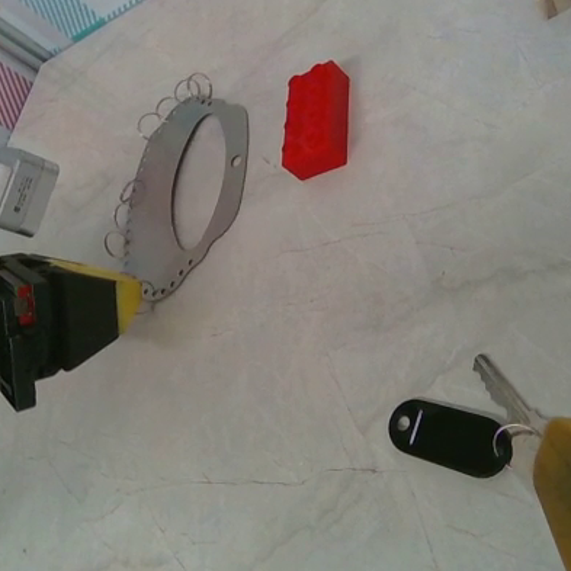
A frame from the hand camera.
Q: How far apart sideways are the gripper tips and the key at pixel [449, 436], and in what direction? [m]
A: Right by 0.078 metres.
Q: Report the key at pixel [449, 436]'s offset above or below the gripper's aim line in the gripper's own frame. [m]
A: Down by 0.090 metres.
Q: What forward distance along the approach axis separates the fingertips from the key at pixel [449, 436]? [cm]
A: Approximately 9.3 centimetres.
